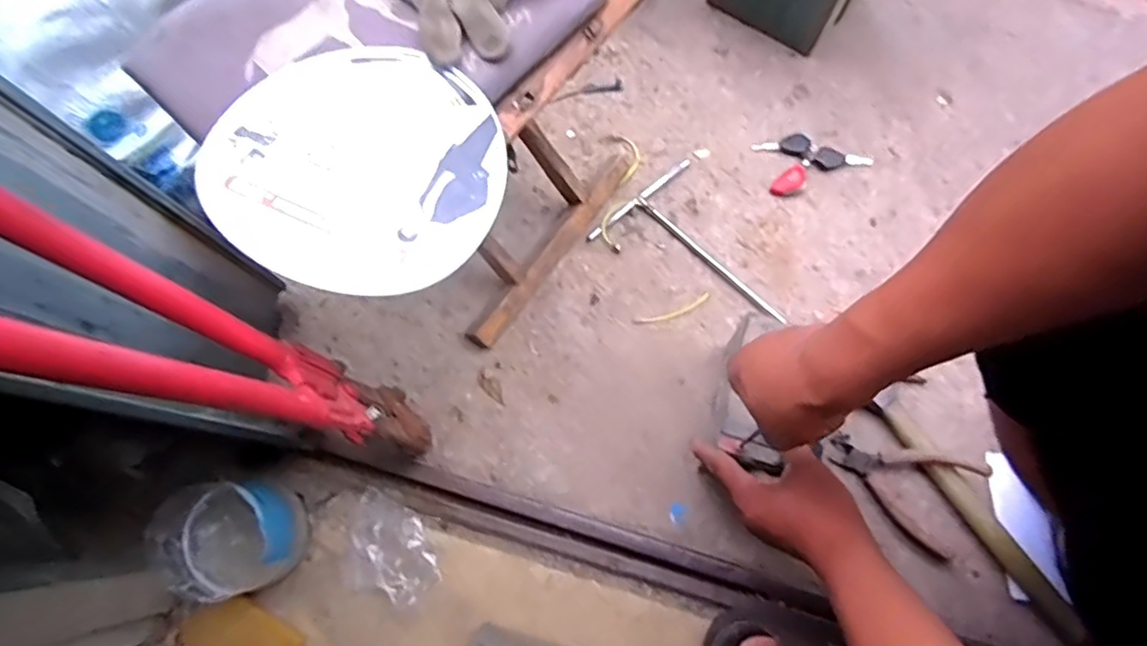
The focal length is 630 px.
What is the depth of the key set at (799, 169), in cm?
84.2
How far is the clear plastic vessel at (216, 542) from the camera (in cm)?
58.8
